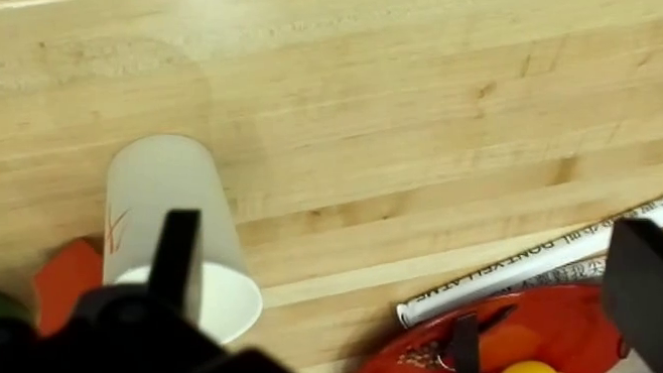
The estimated depth of the point at (421,83) from the camera is 0.393 m.
Looking through the camera, the point at (423,204) is about 0.478 m away.
The point at (458,79) is at a depth of 0.398 m.
